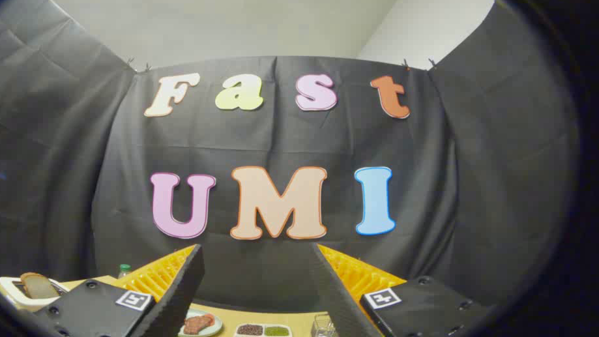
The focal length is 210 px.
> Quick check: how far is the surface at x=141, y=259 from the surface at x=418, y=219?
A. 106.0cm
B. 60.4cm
A. 106.0cm
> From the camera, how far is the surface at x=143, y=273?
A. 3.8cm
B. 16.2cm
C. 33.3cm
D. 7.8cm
D. 7.8cm
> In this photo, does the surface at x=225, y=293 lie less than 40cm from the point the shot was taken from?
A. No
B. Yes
A. No
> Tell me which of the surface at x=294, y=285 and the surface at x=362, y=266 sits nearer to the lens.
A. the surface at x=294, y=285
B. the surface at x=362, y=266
B. the surface at x=362, y=266
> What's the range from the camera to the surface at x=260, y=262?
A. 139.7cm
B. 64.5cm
B. 64.5cm
